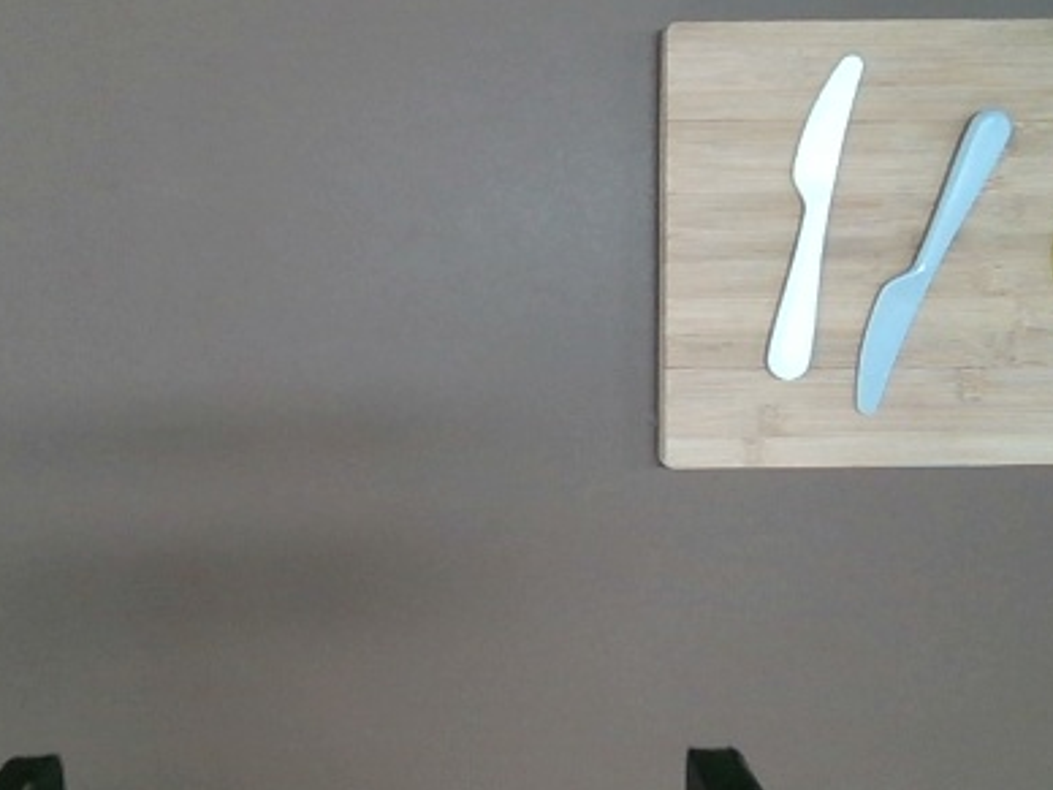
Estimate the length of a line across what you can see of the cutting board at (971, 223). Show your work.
Actual size ~ 23.6 cm
Endpoints: (971, 23), (971, 462)
Apparent size = 462 - 23 = 439 px
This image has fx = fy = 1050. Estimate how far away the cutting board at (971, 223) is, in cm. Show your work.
Depth = focal length * actual size / apparent size = 1050 * 23.6 / 439 = 56.4 cm
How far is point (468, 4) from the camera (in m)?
0.566
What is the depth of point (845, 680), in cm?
59.8
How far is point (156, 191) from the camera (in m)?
0.576
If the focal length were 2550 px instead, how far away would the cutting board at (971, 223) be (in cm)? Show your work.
Depth = focal length * actual size / apparent size = 2550 * 23.6 / 439 = 137.1 cm
